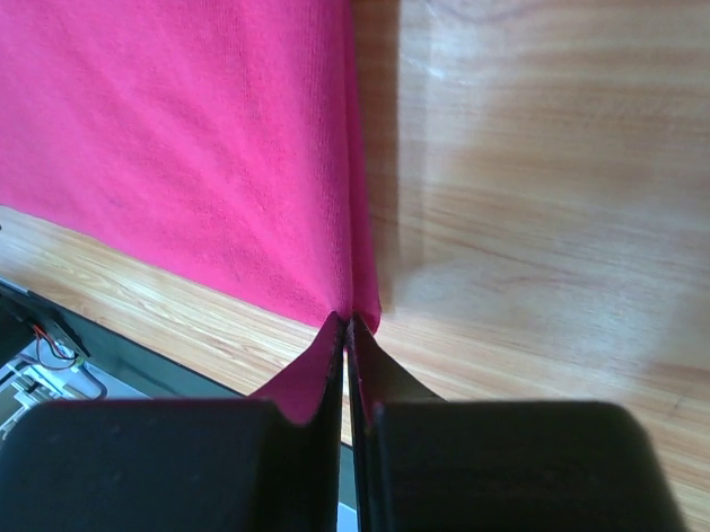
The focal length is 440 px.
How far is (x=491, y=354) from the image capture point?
148mm

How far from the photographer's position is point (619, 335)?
117mm

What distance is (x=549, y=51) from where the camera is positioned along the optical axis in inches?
3.17

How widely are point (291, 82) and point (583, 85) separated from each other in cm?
6.3

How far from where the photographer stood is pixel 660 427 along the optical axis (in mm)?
132

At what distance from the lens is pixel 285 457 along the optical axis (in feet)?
0.137

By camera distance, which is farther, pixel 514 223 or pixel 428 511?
pixel 514 223

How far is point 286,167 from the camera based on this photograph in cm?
12.3

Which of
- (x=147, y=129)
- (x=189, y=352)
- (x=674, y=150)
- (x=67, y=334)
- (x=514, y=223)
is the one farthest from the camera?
(x=67, y=334)

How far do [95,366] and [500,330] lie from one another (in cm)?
53.0

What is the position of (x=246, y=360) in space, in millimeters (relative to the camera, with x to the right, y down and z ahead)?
(-66, 57, 265)

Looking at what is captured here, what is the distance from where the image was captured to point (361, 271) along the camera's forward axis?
0.458 ft

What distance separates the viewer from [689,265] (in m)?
0.095

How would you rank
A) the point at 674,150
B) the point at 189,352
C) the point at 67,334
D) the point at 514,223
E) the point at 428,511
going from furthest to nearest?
the point at 67,334
the point at 189,352
the point at 514,223
the point at 674,150
the point at 428,511

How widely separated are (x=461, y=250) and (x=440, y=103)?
0.141ft

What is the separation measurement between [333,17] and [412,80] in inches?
0.84

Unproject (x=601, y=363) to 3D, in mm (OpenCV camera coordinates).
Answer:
(71, 28, 127)

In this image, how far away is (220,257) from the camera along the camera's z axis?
0.170 m

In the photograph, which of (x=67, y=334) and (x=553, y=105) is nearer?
(x=553, y=105)

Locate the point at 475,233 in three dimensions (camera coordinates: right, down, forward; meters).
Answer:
(0.032, -0.009, 0.117)

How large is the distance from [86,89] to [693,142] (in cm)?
17.3

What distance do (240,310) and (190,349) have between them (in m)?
0.111

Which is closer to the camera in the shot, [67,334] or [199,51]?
[199,51]
